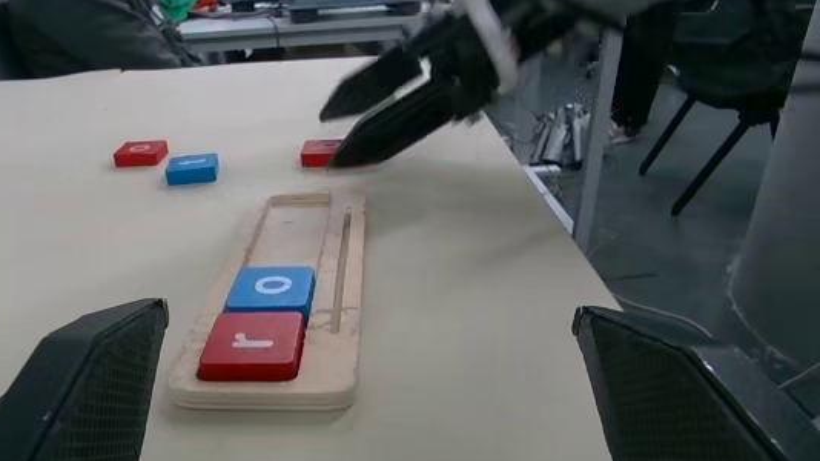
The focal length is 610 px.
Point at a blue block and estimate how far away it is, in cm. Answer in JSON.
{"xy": [261, 289], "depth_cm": 22.2}
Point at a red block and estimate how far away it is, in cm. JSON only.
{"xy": [255, 348], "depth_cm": 19.0}
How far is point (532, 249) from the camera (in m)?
0.265
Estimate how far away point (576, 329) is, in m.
0.107
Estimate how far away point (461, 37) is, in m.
0.302
